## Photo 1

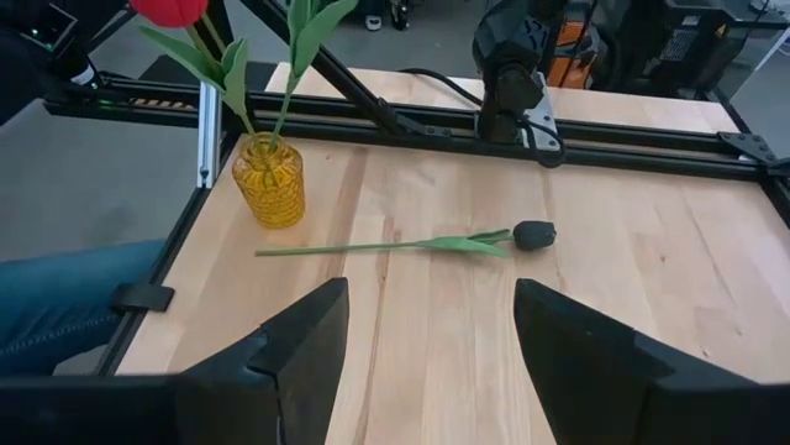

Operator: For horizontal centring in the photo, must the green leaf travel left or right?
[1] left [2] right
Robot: 2
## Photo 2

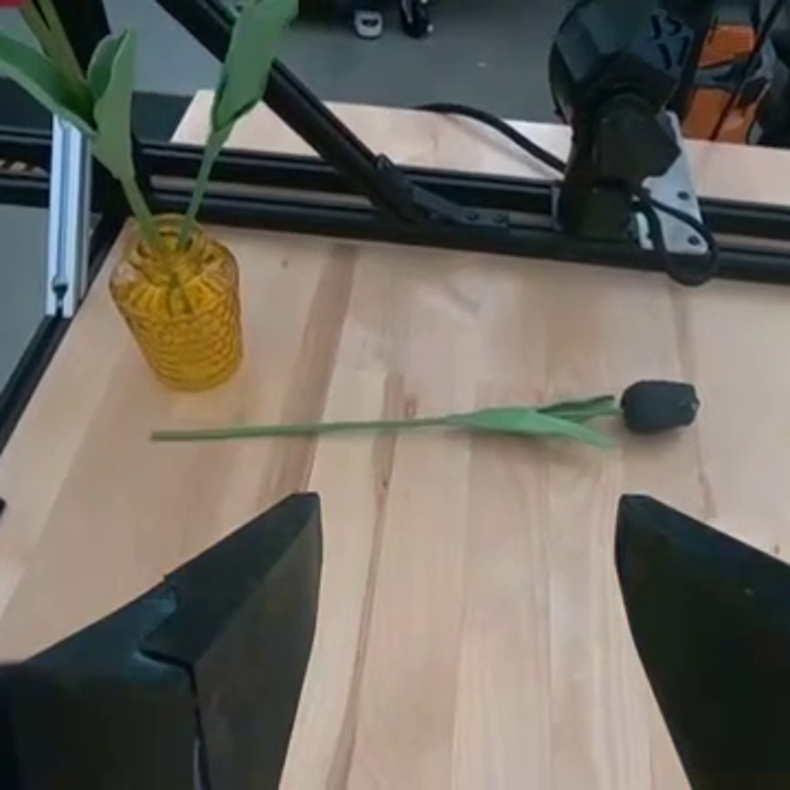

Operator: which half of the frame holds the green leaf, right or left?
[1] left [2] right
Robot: 1
